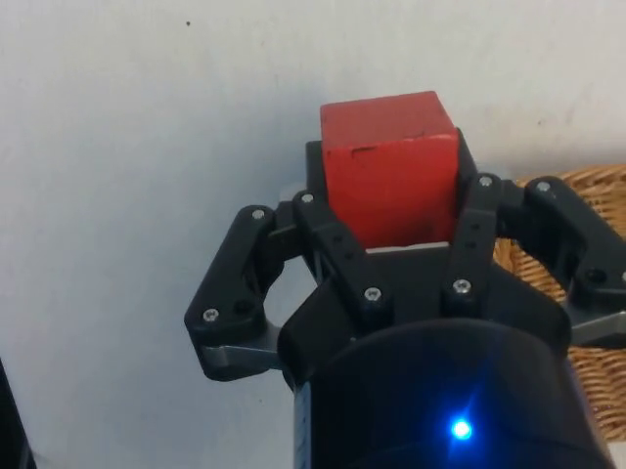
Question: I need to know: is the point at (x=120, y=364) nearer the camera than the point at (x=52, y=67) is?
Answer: No

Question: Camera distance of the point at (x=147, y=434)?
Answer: About 49.6 centimeters

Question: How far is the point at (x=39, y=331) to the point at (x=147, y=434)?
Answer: About 12.3 centimeters

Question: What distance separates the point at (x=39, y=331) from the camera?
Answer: About 45.2 centimeters

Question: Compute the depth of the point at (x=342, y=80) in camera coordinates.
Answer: About 35.4 centimeters

